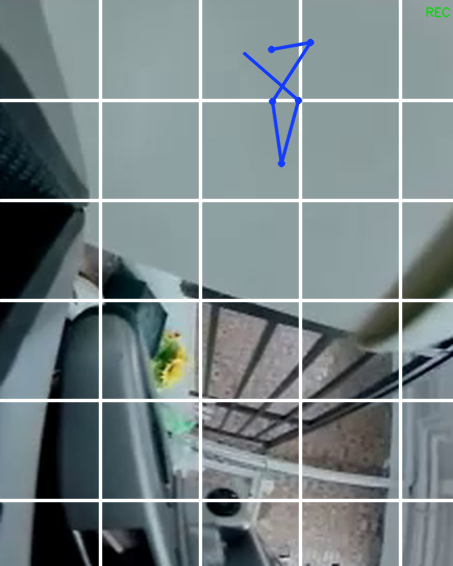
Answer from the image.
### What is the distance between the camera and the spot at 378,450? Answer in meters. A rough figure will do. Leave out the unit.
4.2

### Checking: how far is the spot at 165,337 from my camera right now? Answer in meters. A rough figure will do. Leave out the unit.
1.1

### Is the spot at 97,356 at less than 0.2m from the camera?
yep

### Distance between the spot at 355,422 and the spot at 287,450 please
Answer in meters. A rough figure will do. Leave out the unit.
1.1

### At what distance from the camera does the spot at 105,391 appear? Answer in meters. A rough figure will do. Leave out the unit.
0.1

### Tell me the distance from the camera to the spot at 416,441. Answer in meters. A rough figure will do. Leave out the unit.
4.0

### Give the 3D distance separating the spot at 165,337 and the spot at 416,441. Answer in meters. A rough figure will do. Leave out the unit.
4.6

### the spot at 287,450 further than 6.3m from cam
nope

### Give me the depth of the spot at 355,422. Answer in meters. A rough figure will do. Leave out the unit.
4.4

